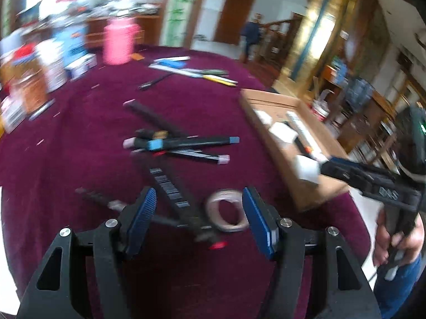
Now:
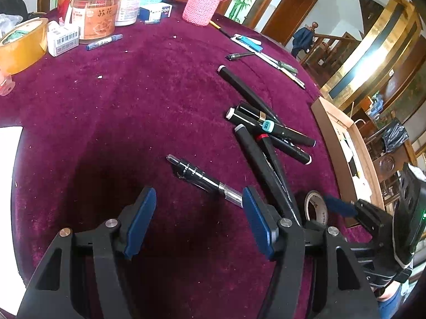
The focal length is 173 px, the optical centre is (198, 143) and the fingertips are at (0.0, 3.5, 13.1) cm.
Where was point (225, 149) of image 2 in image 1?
[126, 174]
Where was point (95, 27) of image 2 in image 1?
[32, 101]
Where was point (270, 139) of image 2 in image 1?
[167, 154]
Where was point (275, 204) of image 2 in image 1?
[172, 210]
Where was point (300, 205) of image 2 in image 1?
[203, 207]
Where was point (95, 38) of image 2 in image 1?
[36, 108]
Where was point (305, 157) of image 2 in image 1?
[214, 157]
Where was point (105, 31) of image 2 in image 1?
[40, 101]
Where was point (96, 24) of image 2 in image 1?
[32, 98]
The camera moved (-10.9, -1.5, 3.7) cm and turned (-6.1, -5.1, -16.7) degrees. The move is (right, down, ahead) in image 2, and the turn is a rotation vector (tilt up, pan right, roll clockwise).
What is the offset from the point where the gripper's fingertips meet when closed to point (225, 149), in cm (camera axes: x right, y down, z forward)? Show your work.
Match in image 1: (126, 174)
Lens distortion: too large to triangulate
Depth ≈ 18.1 cm
Right of the camera = (x - centre x) · depth / focal length = (225 - 198) · 18.1 / 173 = 2.8 cm
Down from the camera = (y - centre y) · depth / focal length = (149 - 143) · 18.1 / 173 = 0.6 cm
From the fingertips = (right, down, depth) - fingertips = (2.8, 0.6, 18.1) - (0.0, 3.5, 13.1) = (2.8, -2.9, 5.0) cm
Would the fingertips close on that exact spot? no
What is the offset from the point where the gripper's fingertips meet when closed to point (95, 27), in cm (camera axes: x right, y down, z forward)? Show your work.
Match in image 1: (32, 101)
Lens distortion: too large to triangulate
Depth ≈ 18.2 cm
Right of the camera ≈ -15.7 cm
Down from the camera ≈ -17.7 cm
From the fingertips = (right, down, depth) - fingertips = (-15.7, -17.7, 18.2) - (0.0, 3.5, 13.1) = (-15.7, -21.2, 5.1) cm
Would the fingertips close on that exact spot? no
